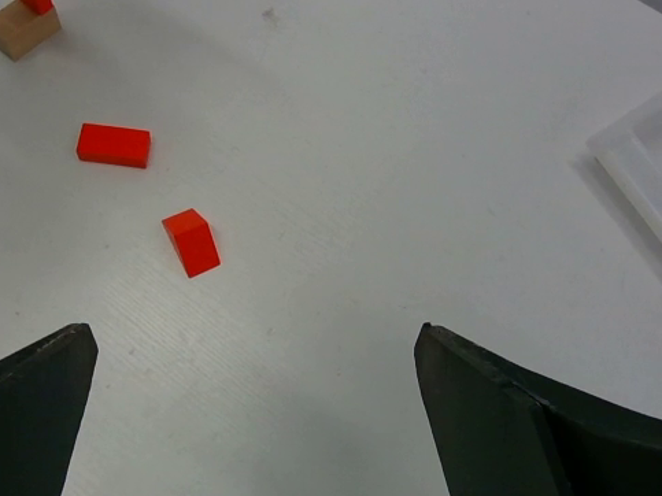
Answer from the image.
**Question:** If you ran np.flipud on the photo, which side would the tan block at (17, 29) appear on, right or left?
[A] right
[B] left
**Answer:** B

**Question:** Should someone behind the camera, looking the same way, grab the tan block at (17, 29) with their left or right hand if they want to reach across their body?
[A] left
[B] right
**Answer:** B

